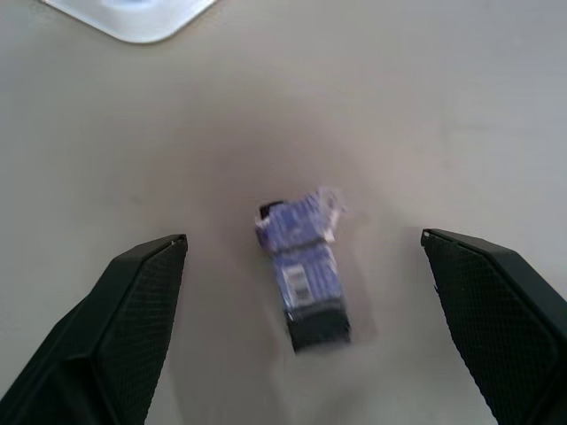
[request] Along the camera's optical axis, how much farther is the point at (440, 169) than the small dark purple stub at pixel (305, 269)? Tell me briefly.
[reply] 2.5 centimetres behind.
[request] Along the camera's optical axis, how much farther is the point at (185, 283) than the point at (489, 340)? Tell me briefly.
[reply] 3.4 centimetres behind.
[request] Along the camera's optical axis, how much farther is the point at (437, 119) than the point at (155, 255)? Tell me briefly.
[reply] 4.8 centimetres behind.
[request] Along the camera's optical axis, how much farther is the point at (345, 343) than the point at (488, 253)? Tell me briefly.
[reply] 2.5 centimetres behind.
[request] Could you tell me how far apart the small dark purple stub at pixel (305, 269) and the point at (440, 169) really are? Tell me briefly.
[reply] Looks like 6.3 centimetres.
